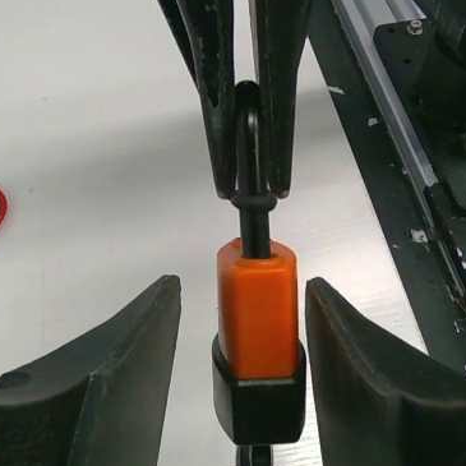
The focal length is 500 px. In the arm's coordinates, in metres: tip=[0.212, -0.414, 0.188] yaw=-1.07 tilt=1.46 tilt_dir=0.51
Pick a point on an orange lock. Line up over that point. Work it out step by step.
Orange lock: pixel (258, 338)
Where the gripper would land: (239, 286)
Error right in the picture ≈ 0.006 m
Error up in the picture ≈ -0.026 m
Picture right, in the arm's axes = (cos(yaw), sin(yaw)) = (cos(-1.07), sin(-1.07)) = (0.480, -0.877)
Picture up, in the arm's axes = (-sin(yaw), cos(yaw)) = (0.877, 0.480)
Move = error right · picture right + error up · picture up = 0.006 · (0.480, -0.877) + (-0.026) · (0.877, 0.480) = (-0.020, -0.018) m
Goal = tip + move = (0.212, -0.414) + (-0.020, -0.018) = (0.192, -0.432) m
Distance to move = √((-0.020)² + (-0.018)²) = 0.027 m
Lined up to begin with (within 0.02 m)? 0.027 ≥ 0.02, so no
